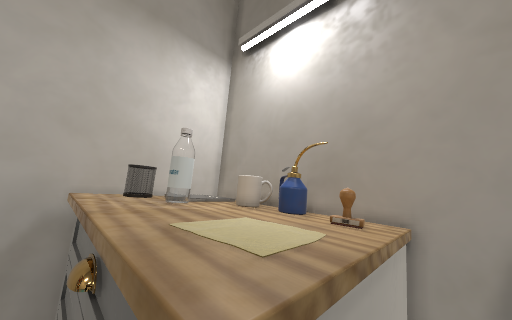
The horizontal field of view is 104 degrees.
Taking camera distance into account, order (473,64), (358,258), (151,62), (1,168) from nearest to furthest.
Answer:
(358,258), (473,64), (1,168), (151,62)

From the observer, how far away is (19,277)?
530 mm

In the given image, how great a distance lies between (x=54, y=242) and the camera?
57.8 centimetres

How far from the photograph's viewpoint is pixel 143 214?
13.20 inches

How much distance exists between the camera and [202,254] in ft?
0.564

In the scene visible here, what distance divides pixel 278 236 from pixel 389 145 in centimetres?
42.2

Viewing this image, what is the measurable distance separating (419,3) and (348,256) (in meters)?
0.673

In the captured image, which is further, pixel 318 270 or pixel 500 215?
pixel 500 215

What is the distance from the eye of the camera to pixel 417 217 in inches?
17.75

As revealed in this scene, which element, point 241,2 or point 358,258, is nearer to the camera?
point 358,258

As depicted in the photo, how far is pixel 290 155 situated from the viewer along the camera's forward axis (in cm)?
71.8

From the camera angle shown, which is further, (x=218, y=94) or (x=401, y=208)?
(x=218, y=94)

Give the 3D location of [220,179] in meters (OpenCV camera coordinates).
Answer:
(-0.174, 0.096, 0.985)

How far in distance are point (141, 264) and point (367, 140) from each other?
0.575 metres

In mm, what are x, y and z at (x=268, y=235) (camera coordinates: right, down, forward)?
(16, 98, 260)

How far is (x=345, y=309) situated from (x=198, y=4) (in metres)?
1.207

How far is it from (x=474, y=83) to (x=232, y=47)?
3.258ft

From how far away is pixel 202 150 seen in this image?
934 mm

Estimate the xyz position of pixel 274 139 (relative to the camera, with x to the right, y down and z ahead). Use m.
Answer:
(0.072, -0.080, 0.783)

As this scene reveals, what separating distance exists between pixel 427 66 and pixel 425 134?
168 mm

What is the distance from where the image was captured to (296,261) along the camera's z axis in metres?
0.175

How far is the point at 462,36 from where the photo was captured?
1.467 ft

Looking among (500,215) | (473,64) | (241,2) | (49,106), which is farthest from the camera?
(241,2)
